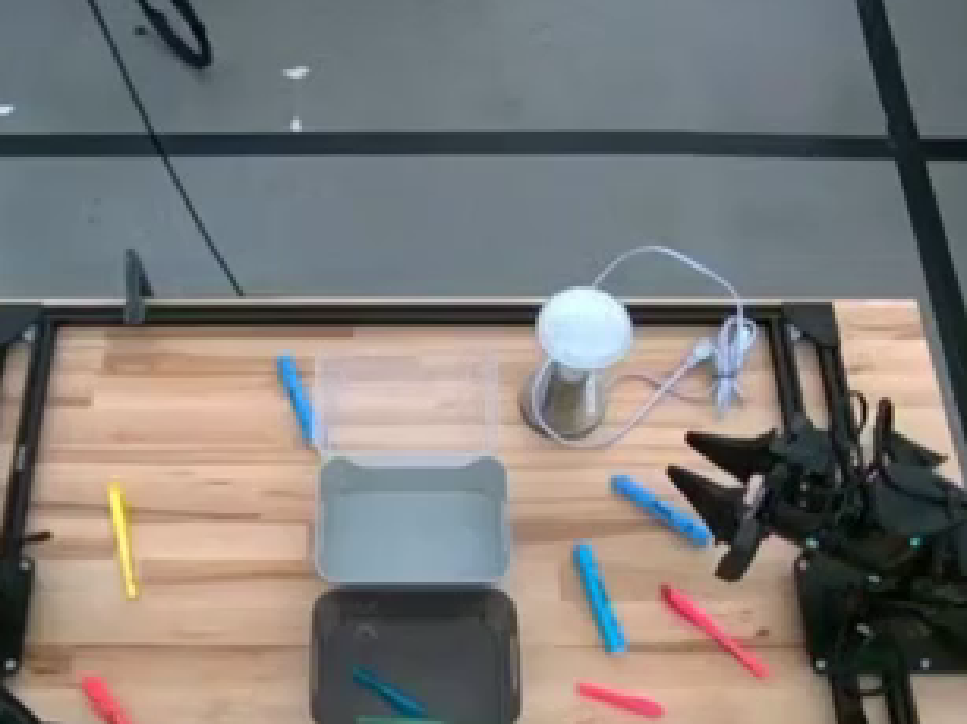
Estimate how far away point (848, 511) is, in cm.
85.5
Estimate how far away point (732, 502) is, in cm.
85.5
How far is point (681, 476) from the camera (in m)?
0.896
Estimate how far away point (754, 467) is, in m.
0.926
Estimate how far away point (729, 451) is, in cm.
92.6
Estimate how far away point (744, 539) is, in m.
0.824
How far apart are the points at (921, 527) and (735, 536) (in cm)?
13.7
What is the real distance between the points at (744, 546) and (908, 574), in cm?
19.3
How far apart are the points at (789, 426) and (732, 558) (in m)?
0.153
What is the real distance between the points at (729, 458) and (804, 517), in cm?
9.7
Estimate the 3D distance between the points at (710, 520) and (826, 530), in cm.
9.6
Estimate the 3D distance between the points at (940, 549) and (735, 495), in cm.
16.5
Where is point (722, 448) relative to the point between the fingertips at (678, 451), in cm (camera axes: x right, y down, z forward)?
4.2, -0.3, 0.4
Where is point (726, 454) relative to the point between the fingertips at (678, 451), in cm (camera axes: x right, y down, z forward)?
4.6, 0.3, 0.8
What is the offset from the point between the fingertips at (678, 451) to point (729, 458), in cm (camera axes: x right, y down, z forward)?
4.9, 0.6, 0.9
